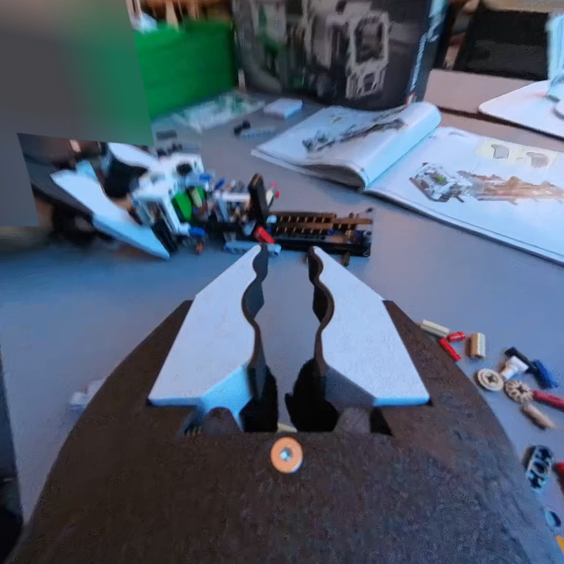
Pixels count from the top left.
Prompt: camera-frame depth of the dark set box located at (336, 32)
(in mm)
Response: roughly 361 mm

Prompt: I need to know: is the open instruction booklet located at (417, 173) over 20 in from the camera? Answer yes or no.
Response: no

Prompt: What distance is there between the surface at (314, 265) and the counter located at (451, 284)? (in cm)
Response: roughly 13.9 cm

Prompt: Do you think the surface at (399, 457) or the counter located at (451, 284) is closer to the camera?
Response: the surface at (399, 457)

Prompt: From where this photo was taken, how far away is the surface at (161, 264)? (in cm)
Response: roughly 25.7 cm

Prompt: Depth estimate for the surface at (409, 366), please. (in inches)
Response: roughly 2.8 in

